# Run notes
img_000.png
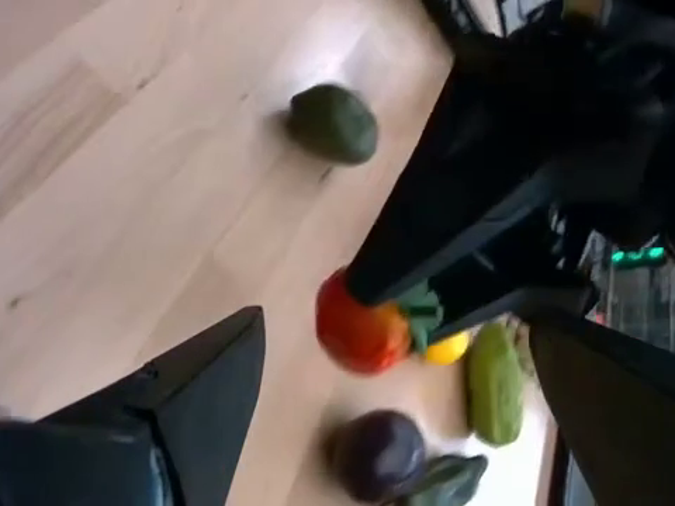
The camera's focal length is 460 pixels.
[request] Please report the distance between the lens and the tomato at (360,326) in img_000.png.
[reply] 0.118 m
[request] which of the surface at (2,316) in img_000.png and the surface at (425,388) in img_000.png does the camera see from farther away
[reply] The surface at (425,388) in img_000.png
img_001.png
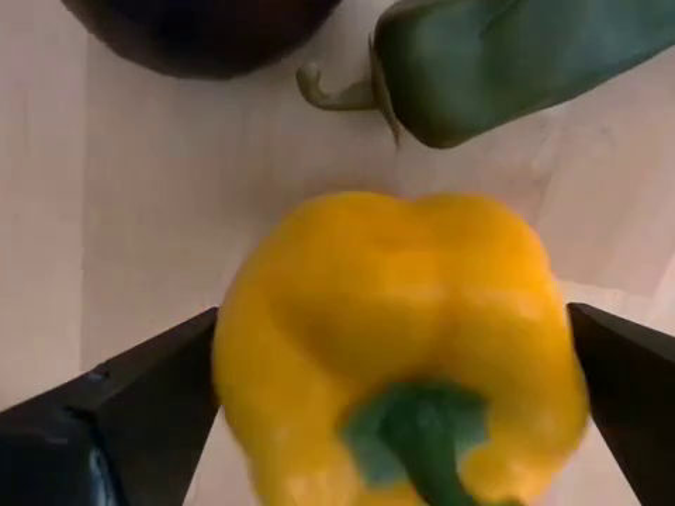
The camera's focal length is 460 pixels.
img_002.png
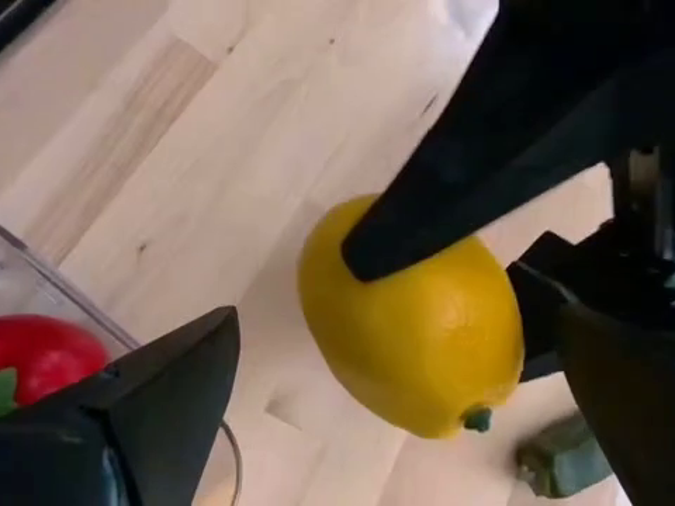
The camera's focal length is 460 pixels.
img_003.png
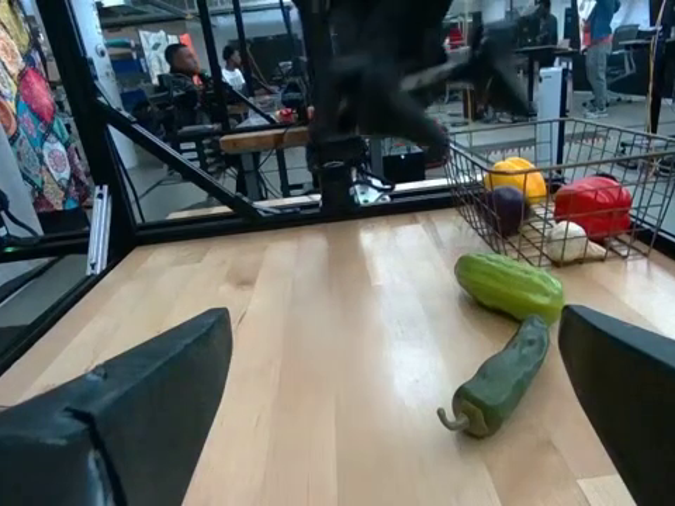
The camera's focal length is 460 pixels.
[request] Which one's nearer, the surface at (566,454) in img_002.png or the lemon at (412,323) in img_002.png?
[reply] The lemon at (412,323) in img_002.png
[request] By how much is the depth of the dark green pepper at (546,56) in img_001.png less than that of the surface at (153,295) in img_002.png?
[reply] 0.174 m
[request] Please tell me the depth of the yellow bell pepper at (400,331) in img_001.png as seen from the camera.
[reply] 0.076 m
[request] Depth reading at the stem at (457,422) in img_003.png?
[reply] 0.303 m
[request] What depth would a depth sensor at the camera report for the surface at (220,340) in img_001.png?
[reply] 0.085 m
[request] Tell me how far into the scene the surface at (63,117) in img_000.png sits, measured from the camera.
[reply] 0.254 m
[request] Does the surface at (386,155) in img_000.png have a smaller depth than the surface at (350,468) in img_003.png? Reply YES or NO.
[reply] NO
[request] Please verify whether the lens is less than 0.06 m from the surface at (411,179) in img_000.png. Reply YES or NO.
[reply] NO
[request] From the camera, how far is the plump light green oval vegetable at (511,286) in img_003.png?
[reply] 0.423 m
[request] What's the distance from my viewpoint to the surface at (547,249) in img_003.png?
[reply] 0.537 m
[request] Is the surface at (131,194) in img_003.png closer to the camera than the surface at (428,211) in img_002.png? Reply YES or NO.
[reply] NO
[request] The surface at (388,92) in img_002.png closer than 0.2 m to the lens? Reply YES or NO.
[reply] NO
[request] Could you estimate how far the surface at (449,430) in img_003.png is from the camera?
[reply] 0.313 m
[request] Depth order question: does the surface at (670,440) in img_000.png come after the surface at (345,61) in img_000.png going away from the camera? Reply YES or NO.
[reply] NO
